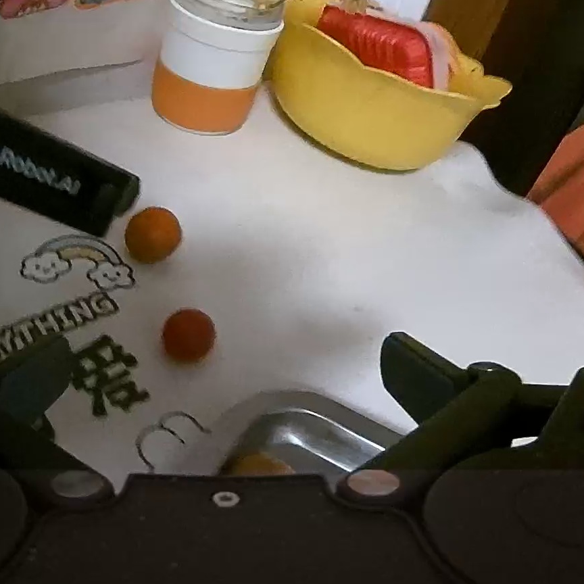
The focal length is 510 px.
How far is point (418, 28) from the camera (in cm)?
33.1
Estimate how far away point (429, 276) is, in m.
0.325
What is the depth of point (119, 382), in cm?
21.0
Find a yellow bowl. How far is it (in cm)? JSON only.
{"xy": [383, 121], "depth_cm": 35.0}
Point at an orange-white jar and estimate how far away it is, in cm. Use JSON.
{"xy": [218, 38], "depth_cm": 32.2}
